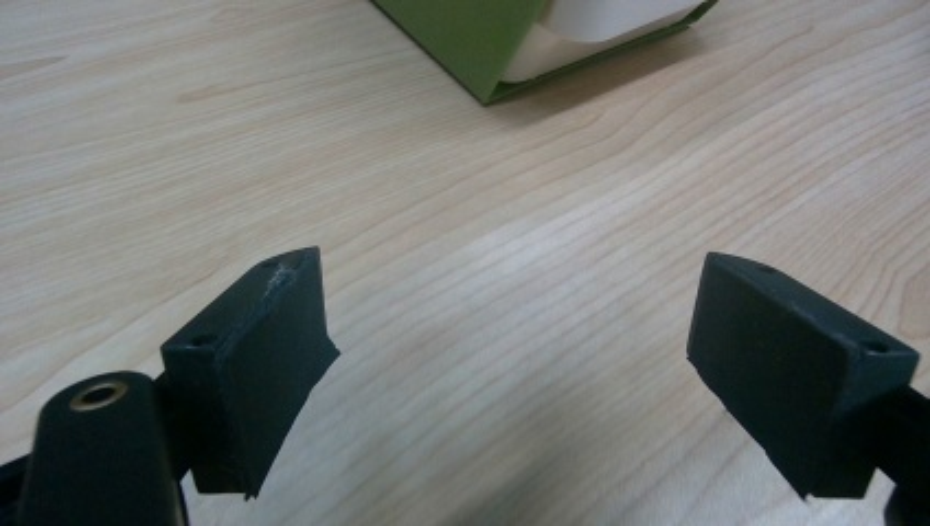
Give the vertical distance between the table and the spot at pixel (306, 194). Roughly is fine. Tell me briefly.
Its height is 0 cm.
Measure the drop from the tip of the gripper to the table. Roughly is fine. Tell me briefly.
The drop is 3 cm.
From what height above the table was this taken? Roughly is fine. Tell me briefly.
The camera is at 13 cm.
